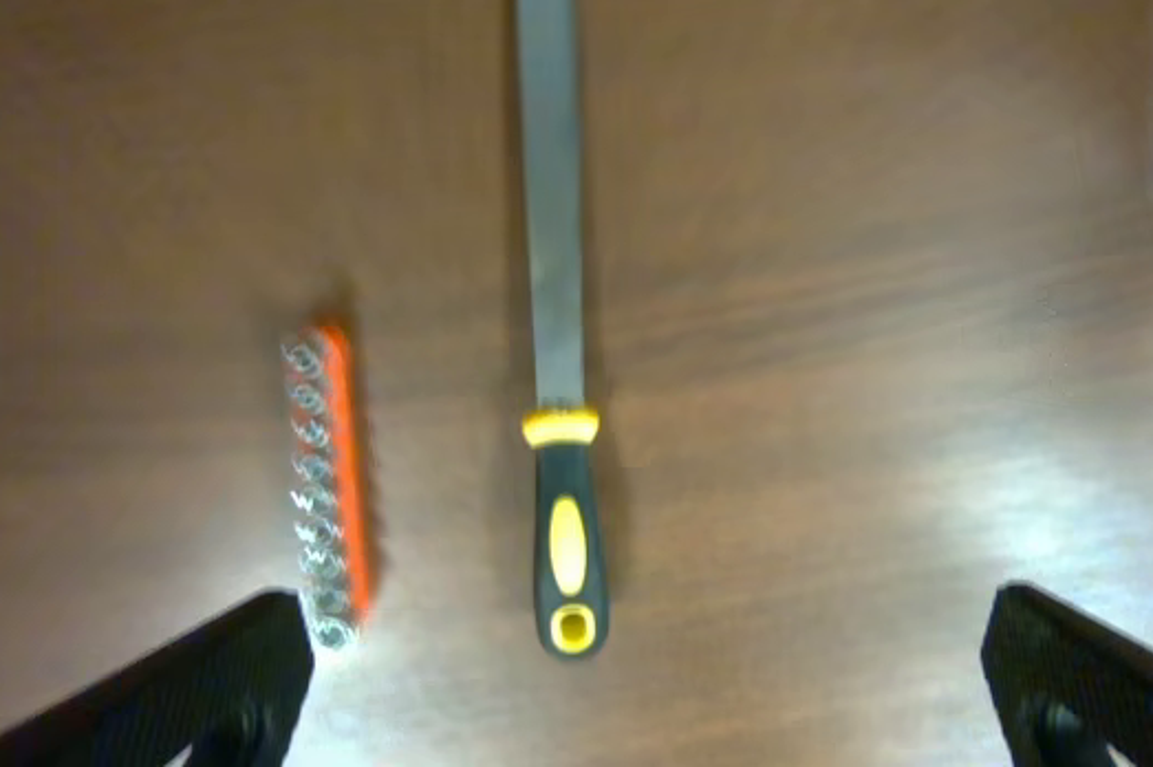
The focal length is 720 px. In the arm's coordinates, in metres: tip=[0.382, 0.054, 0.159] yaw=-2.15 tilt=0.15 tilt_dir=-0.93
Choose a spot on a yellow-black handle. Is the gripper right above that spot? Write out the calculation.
Yellow-black handle: at (558, 428)
Where the gripper would land: (626, 326)
Error right in the picture ≈ -0.023 m
Error up in the picture ≈ -0.032 m
Picture right, in the arm's axes = (cos(yaw), sin(yaw)) = (cos(-2.15), sin(-2.15)) = (-0.547, -0.837)
Picture up, in the arm's axes = (-sin(yaw), cos(yaw)) = (0.837, -0.547)
Move = error right × picture right + error up × picture up = -0.023 × (-0.547, -0.837) + (-0.032) × (0.837, -0.547) = (-0.014, 0.037) m
Goal = tip + move = (0.382, 0.054) + (-0.014, 0.037) = (0.368, 0.091) m
Length of the move = √((-0.014)² + 0.037²) = 0.040 m
Lined up (within 0.02 m)? 0.040 ≥ 0.02, so no
